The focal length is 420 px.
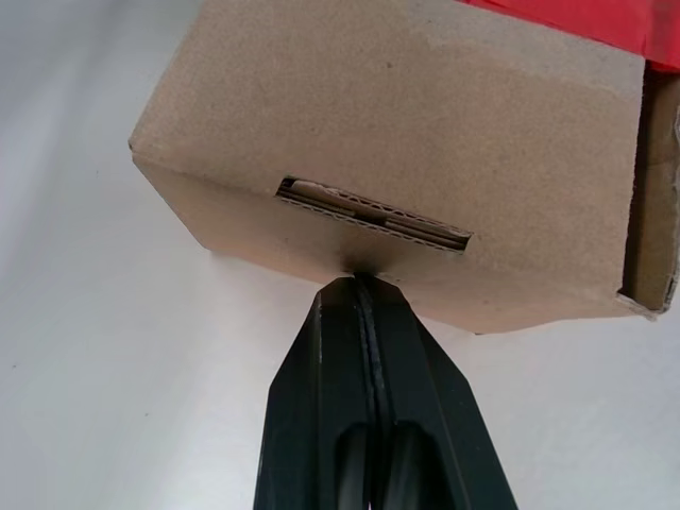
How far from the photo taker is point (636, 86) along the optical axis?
84 mm

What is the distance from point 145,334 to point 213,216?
0.185ft

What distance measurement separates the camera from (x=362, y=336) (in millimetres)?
67

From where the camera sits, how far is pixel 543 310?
0.082 meters

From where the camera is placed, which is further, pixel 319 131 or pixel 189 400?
pixel 189 400

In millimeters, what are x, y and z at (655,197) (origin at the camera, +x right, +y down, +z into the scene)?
(59, -11, 76)

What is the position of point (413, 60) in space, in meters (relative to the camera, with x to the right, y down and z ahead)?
(0.015, -0.037, 0.079)

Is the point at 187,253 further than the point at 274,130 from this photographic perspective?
Yes

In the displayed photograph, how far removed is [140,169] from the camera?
0.071 metres

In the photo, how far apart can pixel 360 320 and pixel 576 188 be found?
0.045m

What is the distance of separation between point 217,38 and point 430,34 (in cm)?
4.1

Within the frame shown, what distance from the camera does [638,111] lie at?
0.082 metres

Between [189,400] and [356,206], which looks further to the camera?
[189,400]

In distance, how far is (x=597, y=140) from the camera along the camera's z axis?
0.078 meters

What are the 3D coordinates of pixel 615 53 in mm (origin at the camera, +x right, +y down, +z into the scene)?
(59, -42, 86)

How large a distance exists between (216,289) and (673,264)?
0.352 feet

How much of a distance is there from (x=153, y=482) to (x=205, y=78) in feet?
0.342

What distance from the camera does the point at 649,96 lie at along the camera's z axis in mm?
85

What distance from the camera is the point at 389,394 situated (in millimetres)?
58

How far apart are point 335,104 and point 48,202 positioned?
0.348 ft

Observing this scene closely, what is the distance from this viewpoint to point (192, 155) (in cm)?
6.9
